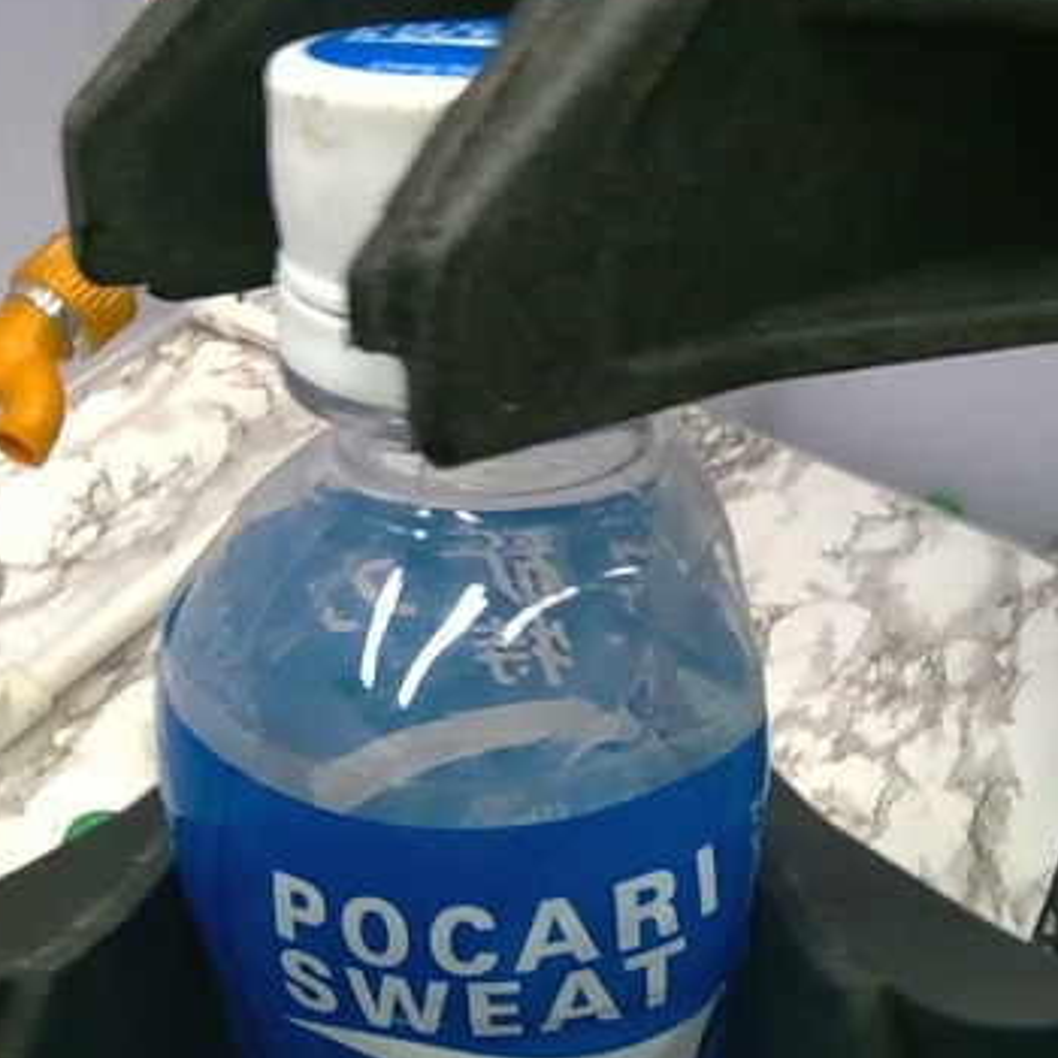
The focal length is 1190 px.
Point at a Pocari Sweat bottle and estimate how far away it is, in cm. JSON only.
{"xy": [467, 711], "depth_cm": 8.7}
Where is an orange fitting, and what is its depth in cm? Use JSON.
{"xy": [4, 358], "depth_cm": 38.7}
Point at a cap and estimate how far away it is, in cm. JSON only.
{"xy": [355, 98], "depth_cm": 6.9}
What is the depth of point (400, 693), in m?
0.087
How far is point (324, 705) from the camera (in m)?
0.088
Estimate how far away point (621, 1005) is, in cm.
9.5
